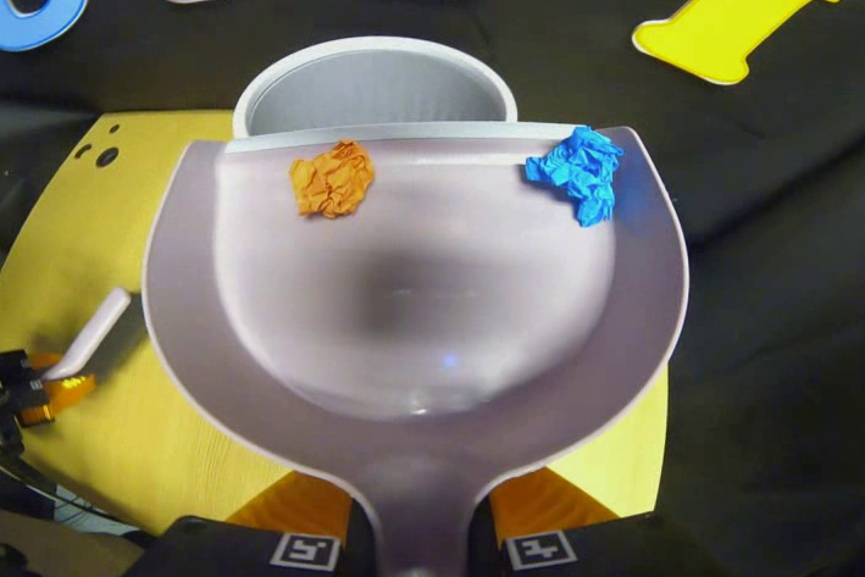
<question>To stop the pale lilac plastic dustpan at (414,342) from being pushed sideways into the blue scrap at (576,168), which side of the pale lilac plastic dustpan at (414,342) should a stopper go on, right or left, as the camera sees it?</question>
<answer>Right.</answer>
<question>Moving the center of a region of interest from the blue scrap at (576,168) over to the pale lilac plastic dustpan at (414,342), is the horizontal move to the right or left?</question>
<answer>Left.</answer>
